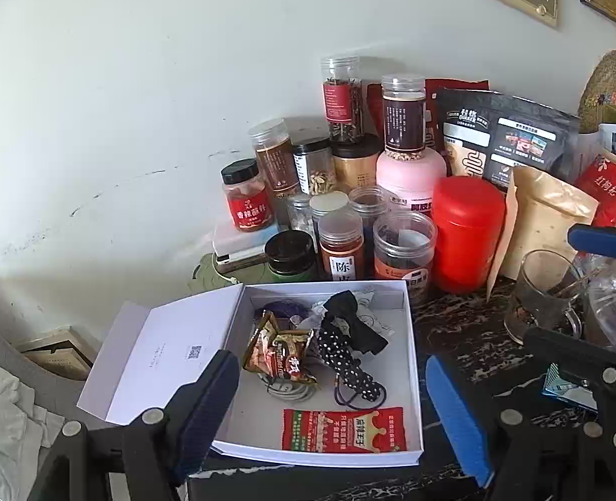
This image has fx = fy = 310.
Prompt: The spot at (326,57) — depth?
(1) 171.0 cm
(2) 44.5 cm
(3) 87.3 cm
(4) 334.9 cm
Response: 2

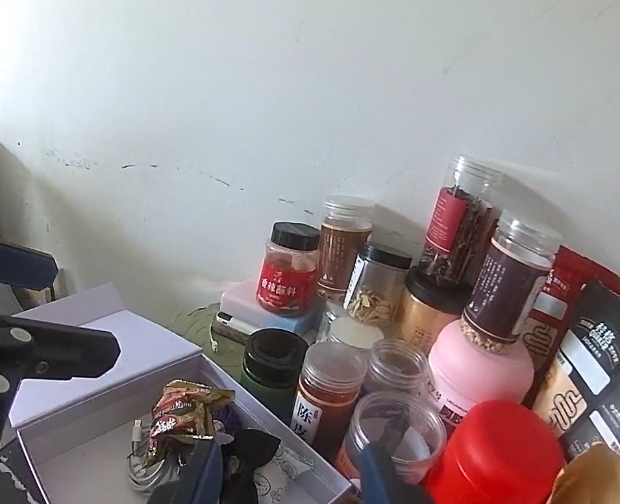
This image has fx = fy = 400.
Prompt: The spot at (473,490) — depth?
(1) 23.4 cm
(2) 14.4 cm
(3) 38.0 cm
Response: 1

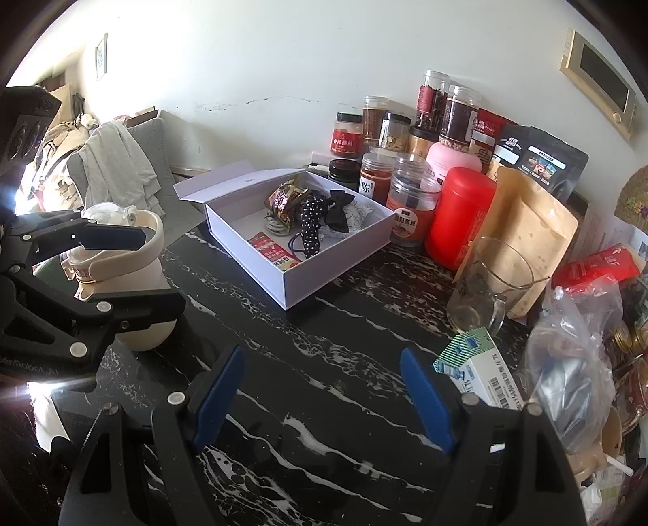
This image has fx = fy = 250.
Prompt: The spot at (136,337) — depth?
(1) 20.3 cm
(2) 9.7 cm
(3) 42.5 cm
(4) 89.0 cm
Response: 1

